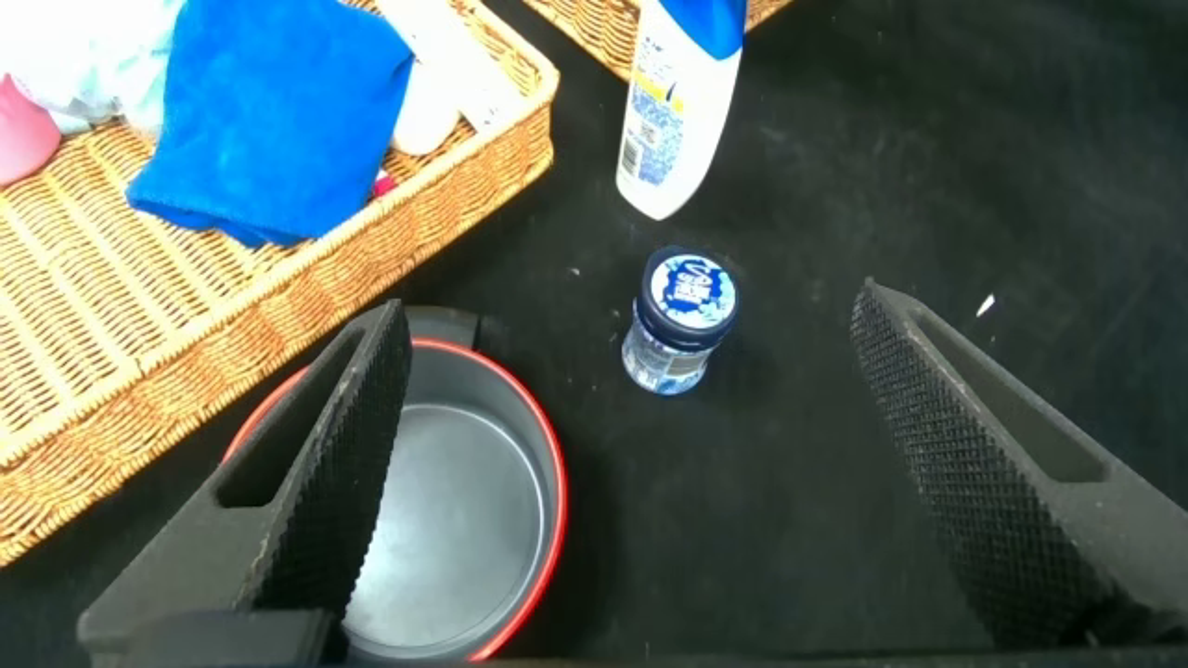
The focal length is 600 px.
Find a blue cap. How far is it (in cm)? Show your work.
Location: (687, 305)
Edge pixels: (641, 287), (734, 315)
Size in pixels = √((734 − 641)² + (315 − 287)²) = 97 px
Actual size ≈ 4.5 cm
Depth = focal length × actual size ÷ size in pixels = 600 × 4.5 ÷ 97 = 27.8 cm
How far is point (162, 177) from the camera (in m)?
0.336
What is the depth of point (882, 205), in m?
0.412
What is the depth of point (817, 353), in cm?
35.9
